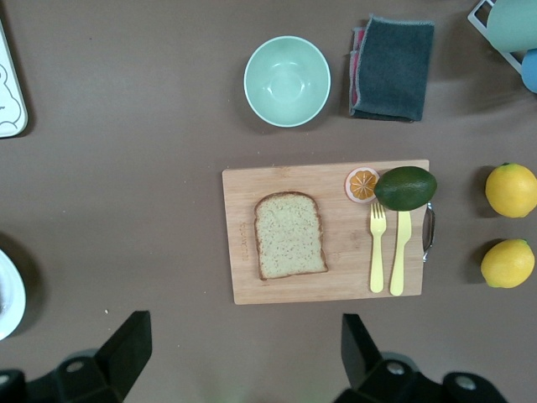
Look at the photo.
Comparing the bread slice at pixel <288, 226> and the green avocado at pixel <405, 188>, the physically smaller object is the green avocado.
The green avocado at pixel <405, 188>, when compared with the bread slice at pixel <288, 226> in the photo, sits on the right.
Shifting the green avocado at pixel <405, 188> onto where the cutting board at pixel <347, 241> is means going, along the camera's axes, 6.3 centimetres left, 8.5 centimetres down and 8.3 centimetres forward.
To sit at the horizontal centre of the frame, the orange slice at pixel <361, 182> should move left.
